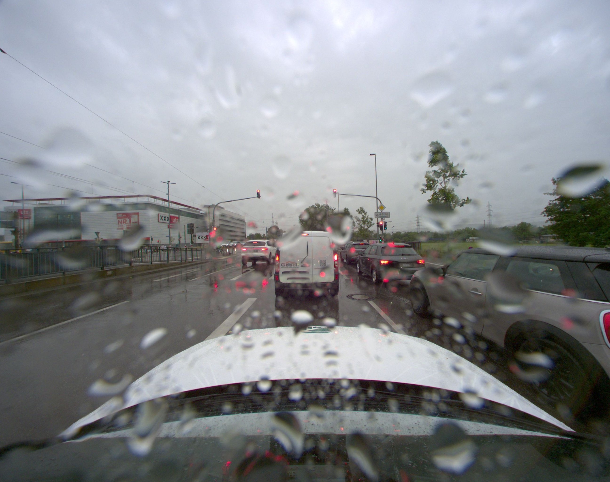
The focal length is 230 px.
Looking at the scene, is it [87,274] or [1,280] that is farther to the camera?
[87,274]

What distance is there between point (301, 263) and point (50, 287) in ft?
26.9

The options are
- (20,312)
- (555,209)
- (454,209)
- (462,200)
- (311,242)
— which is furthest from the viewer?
(555,209)

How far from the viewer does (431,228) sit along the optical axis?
2155 cm

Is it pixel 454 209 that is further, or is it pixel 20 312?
pixel 454 209

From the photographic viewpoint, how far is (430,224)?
21.5 metres

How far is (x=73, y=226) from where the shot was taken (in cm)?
1912

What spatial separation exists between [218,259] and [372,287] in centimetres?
1649

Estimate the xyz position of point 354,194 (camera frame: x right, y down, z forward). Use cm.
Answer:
(463, -461, 2338)

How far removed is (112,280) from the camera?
9.05 metres

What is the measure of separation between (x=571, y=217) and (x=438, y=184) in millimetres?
25474

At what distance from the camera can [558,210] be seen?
2945cm

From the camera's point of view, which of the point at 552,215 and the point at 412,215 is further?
the point at 552,215

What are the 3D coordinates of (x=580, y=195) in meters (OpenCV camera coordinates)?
(35.00, -5.65, 29.48)

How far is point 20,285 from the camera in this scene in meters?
6.52

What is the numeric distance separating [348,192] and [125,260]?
1884 centimetres

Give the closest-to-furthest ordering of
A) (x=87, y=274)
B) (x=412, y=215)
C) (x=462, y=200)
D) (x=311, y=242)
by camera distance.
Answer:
(x=311, y=242)
(x=87, y=274)
(x=462, y=200)
(x=412, y=215)

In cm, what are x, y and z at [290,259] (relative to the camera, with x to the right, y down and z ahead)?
(-49, 49, 589)

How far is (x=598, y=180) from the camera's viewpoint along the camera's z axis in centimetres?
2602

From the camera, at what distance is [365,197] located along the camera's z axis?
2318cm

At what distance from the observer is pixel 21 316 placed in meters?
6.66

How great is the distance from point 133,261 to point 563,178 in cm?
4704

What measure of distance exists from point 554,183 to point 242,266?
41.6 meters
